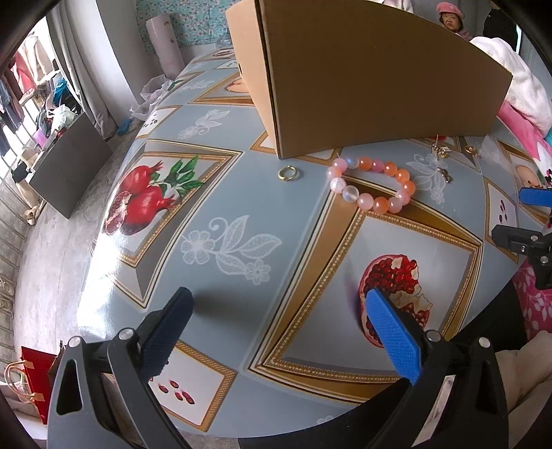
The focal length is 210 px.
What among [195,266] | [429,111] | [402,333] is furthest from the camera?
[429,111]

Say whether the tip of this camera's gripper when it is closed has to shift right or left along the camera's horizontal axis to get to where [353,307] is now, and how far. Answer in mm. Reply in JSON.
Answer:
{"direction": "right", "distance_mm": 39}

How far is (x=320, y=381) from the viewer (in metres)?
0.083

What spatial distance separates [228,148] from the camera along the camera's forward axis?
160 millimetres

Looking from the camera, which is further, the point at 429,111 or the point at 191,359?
the point at 429,111

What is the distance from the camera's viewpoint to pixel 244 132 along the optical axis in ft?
0.552

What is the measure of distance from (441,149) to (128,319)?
283 millimetres

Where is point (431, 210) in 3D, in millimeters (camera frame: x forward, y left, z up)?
(115, -104, 16)

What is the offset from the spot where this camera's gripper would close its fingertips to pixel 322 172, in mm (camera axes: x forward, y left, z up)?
(6, -32, 75)

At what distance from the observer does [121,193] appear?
0.510ft

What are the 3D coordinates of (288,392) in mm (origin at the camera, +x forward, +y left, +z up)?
(81, -6, -77)

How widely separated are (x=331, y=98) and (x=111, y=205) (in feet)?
0.670

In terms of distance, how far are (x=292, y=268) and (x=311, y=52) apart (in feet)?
0.407

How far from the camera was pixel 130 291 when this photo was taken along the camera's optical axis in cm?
11.2

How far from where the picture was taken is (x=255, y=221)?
12.4 centimetres

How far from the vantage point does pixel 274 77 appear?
10.0 centimetres

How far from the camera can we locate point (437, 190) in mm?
121

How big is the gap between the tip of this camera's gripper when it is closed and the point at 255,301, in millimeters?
29

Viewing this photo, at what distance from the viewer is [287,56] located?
0.290 ft

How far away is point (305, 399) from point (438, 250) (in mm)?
113

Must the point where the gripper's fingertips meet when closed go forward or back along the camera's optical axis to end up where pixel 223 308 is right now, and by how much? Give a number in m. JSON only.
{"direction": "back", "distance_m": 0.027}

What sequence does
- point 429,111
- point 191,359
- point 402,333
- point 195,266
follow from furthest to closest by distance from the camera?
point 429,111, point 195,266, point 191,359, point 402,333

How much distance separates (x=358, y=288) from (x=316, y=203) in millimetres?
56

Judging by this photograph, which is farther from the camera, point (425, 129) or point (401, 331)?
point (425, 129)

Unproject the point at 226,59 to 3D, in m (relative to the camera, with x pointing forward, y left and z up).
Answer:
(0.320, 0.102, 0.357)

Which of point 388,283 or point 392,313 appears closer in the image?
point 392,313

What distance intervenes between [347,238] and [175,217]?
11.1 centimetres
